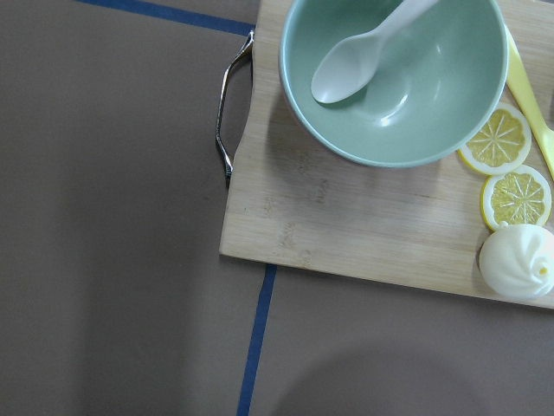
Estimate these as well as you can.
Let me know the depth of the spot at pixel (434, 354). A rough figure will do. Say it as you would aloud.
Thirty-three centimetres
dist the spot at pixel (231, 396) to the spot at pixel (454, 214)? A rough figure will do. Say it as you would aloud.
Twenty-three centimetres
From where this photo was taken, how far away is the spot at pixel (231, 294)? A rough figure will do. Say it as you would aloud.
Thirty-two centimetres
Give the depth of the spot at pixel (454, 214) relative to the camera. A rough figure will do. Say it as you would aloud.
Thirty-two centimetres
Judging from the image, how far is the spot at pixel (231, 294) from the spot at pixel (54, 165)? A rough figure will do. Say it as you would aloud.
Seventeen centimetres
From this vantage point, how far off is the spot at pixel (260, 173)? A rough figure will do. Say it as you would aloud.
Thirty-one centimetres
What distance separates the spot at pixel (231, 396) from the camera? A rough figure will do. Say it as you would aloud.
Thirty-two centimetres
